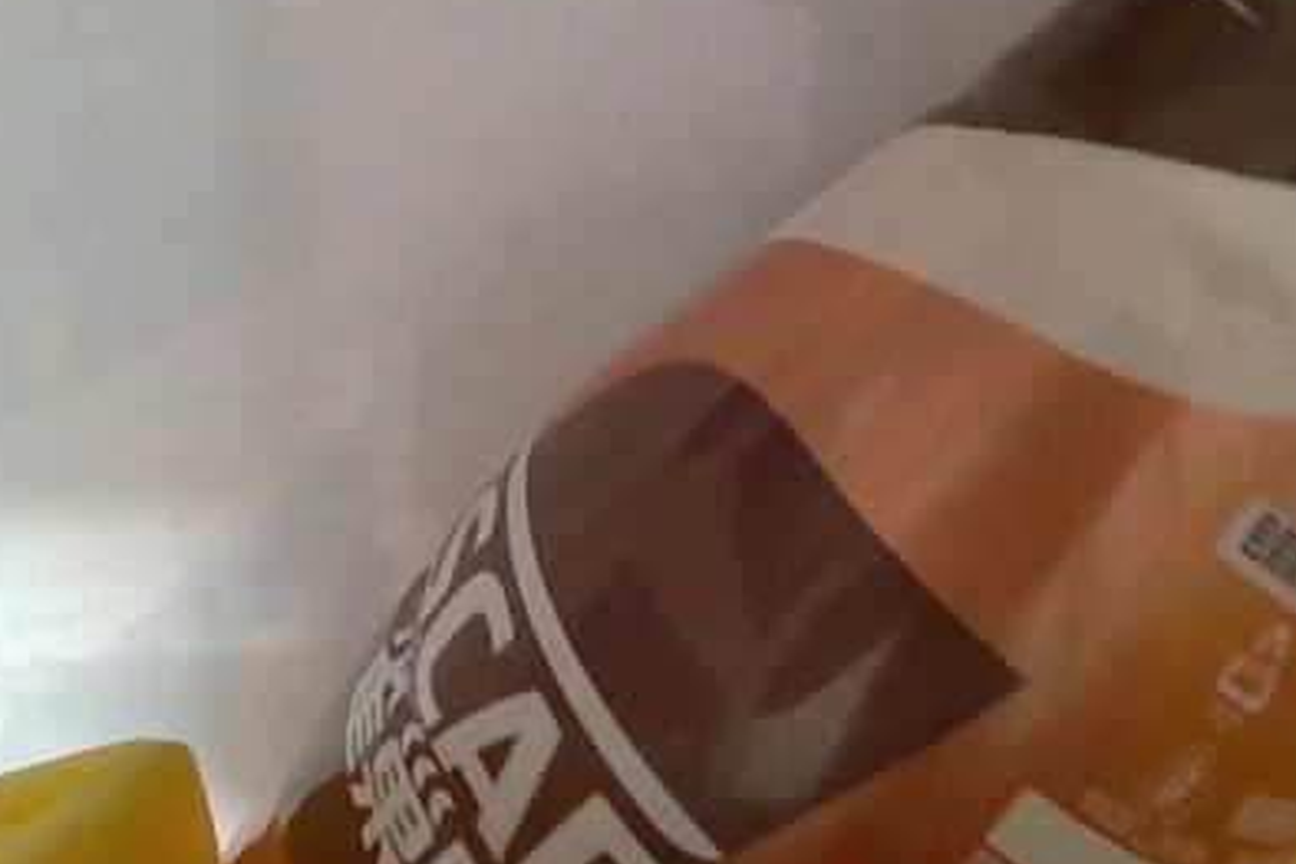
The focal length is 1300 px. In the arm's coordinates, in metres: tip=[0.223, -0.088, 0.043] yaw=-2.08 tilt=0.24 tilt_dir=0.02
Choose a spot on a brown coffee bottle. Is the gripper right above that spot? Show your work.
Brown coffee bottle: pixel (981, 390)
Spot straight below the gripper: (739, 804)
Error right in the image ≈ 0.015 m
Error up in the image ≈ 0.036 m
Image right, in the arm's axes = (cos(yaw), sin(yaw)) = (cos(-2.08), sin(-2.08)) = (-0.487, -0.873)
Image up, in the arm's axes = (-sin(yaw), cos(yaw)) = (0.873, -0.487)
Move = error right · image right + error up · image up = 0.015 · (-0.487, -0.873) + 0.036 · (0.873, -0.487) = (0.024, -0.031) m
New position = tip + move = (0.223, -0.088) + (0.024, -0.031) = (0.247, -0.119) m
Distance to move = √(0.024² + (-0.031)²) = 0.039 m
Lined up (within 0.02 m)? 0.039 ≥ 0.02, so no
